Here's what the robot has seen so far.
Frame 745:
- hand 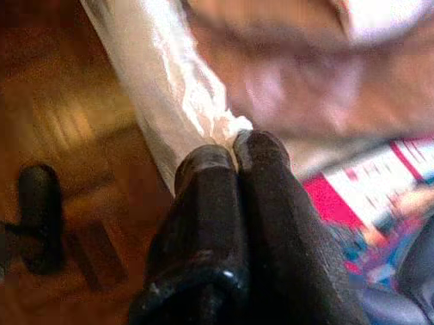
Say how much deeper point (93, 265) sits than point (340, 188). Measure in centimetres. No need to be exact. 49 cm
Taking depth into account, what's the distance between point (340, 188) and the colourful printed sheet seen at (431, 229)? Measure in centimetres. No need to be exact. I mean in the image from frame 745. 6 cm
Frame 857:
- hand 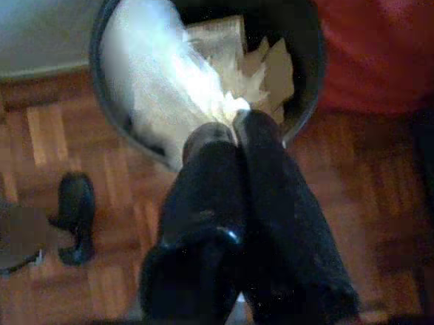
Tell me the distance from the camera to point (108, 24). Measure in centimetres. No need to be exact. 37 cm
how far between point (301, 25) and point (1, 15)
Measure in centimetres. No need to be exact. 41 cm
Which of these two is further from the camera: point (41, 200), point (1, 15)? point (41, 200)
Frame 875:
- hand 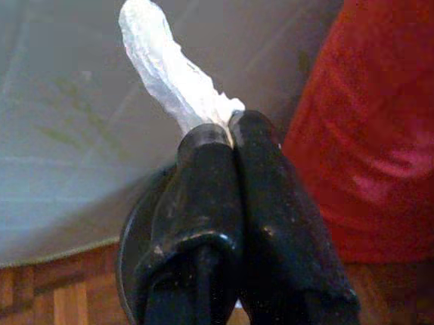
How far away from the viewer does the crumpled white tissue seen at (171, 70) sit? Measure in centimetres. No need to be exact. 10 cm
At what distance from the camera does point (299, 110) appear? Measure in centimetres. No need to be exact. 35 cm
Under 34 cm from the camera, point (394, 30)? yes
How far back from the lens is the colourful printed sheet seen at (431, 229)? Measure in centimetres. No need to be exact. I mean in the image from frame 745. 19 cm
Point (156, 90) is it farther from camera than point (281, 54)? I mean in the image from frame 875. no
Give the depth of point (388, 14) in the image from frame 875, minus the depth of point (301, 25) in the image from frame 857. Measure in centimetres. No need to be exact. -20 cm
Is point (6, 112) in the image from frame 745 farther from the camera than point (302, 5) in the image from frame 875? yes
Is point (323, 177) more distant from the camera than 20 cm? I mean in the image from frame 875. yes
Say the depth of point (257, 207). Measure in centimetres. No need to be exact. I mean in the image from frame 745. 6 cm
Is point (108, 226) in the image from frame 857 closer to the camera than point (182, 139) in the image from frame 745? no
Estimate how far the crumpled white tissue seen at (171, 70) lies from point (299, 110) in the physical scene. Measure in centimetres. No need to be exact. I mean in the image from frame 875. 27 cm
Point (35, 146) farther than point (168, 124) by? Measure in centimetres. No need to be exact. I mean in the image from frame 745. 55 cm
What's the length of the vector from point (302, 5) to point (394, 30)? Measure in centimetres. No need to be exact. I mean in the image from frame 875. 14 cm
